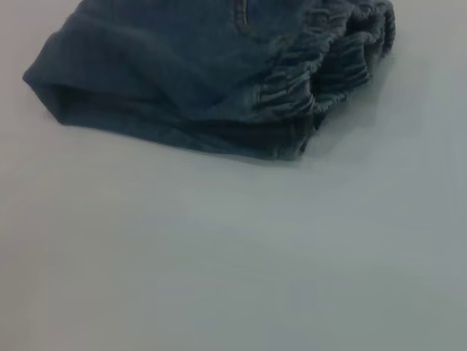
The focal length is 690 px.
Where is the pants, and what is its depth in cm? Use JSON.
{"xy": [202, 67], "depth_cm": 54.6}
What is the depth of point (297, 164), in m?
0.551
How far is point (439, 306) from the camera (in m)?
0.476
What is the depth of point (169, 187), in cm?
54.1
